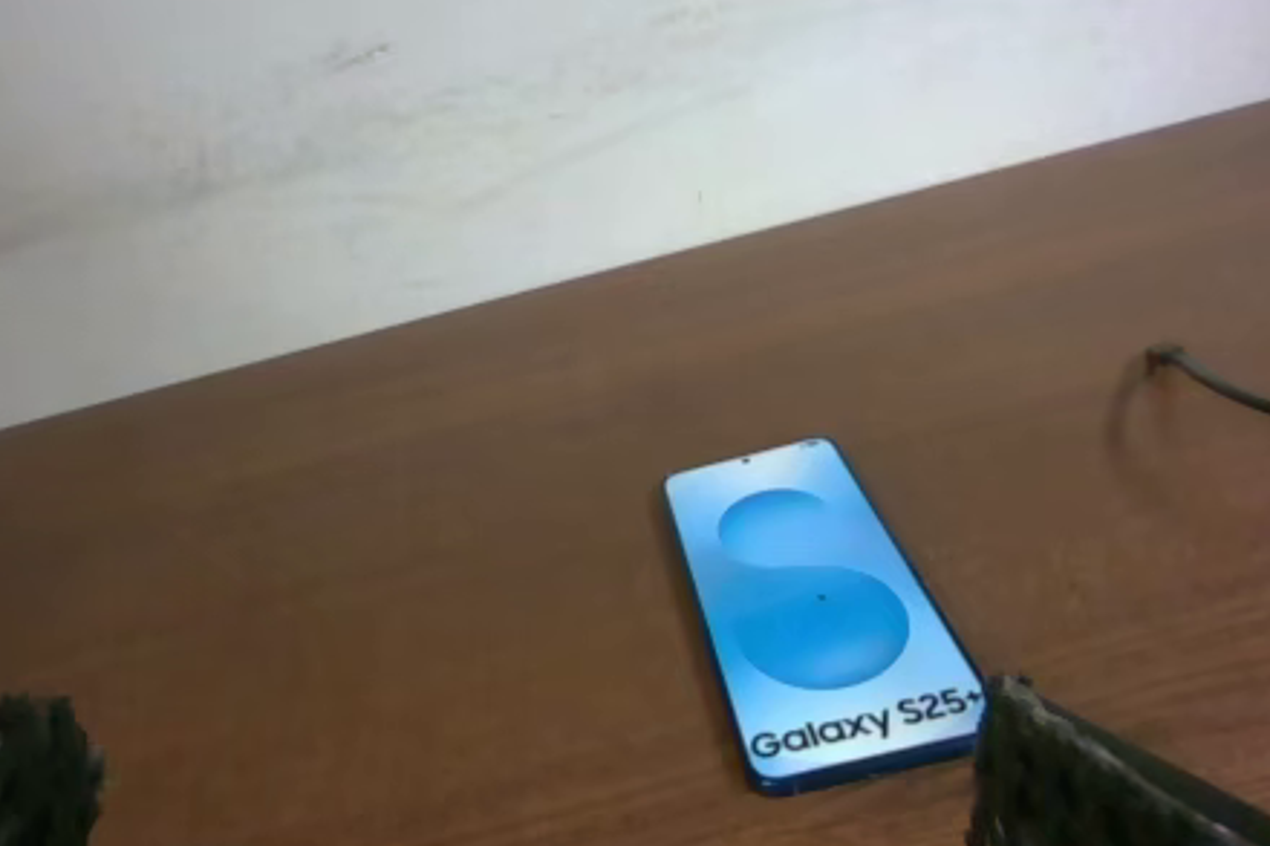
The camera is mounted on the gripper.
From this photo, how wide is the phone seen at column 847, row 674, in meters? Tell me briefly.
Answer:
For the phone seen at column 847, row 674, the width is 0.07m.
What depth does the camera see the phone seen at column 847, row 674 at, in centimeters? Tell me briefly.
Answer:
The phone seen at column 847, row 674 is at a depth of 29cm.
